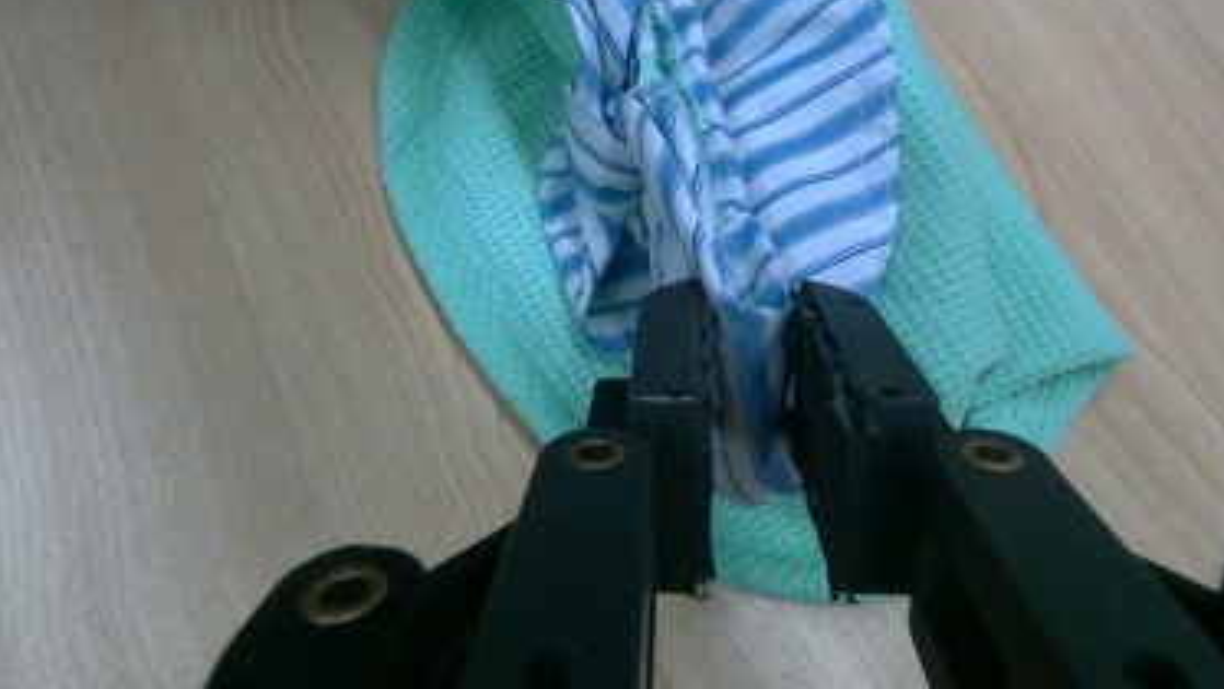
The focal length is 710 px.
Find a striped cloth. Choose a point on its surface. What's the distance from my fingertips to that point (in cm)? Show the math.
Where the fingertips would meet: pixel (743, 349), depth: about 11.2 cm
Striped cloth: pixel (720, 165), depth: about 10.1 cm
Ahead = object depth - fingertip depth = 10.1 - 11.2 = -1.1 cm
Right of the fingertips: about -0.4 cm
Down from the fingertips: about -2.7 cm
Straight-line distance = sqrt(ahead^2 + right^2 + down^2) = sqrt((-1.1)^2 + (-0.4)^2 + (-2.7)^2) = 2.9 cm
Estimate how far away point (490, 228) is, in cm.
14.9
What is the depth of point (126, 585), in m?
0.121
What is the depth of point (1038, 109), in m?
0.182
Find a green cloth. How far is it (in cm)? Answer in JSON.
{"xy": [1015, 342], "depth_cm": 14.2}
